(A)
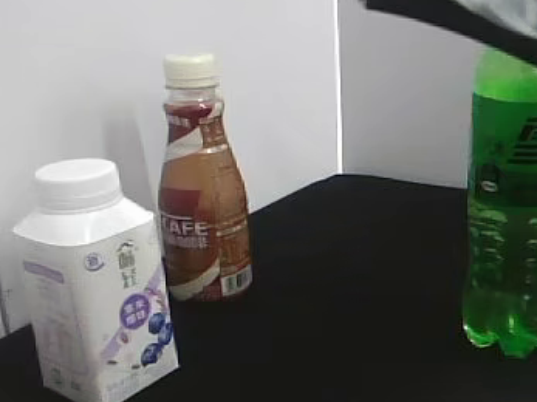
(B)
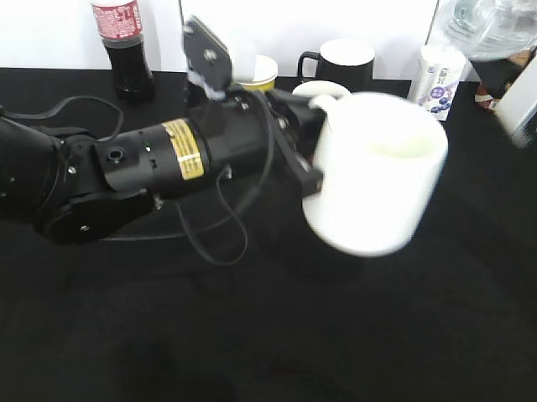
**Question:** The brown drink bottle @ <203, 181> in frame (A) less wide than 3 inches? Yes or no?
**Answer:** yes

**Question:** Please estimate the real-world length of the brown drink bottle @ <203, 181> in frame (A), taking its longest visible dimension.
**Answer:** 6.4 inches

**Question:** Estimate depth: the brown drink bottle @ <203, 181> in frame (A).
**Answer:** 19.3 inches

